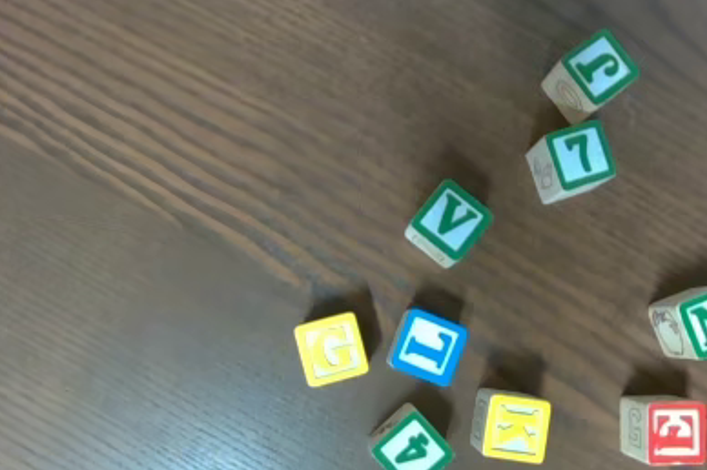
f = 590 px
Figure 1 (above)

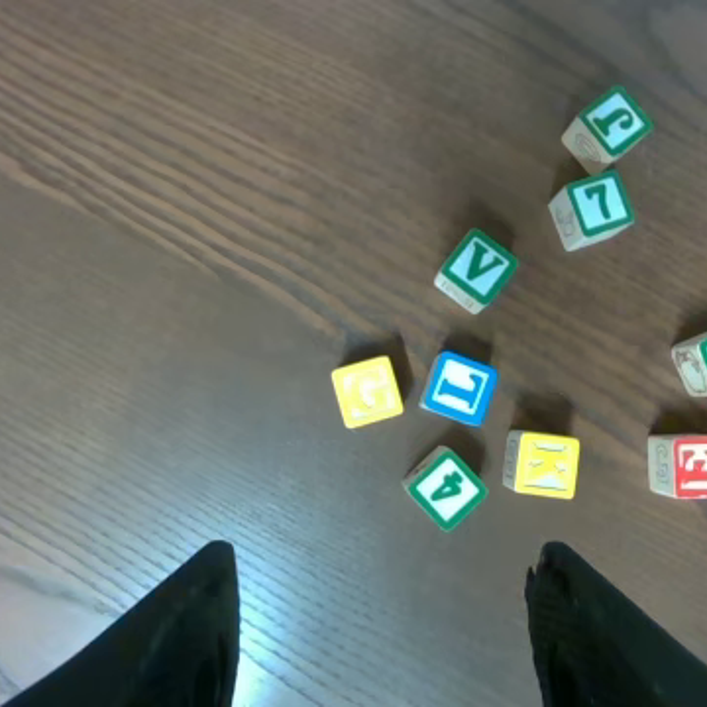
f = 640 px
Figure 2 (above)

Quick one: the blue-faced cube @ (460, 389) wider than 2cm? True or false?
True.
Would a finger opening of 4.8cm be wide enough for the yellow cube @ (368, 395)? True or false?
True.
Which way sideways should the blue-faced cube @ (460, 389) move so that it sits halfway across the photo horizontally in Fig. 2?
Left.
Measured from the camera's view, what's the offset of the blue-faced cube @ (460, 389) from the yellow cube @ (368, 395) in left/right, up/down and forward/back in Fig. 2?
4.6cm right, 0.3cm up and 0.0cm forward.
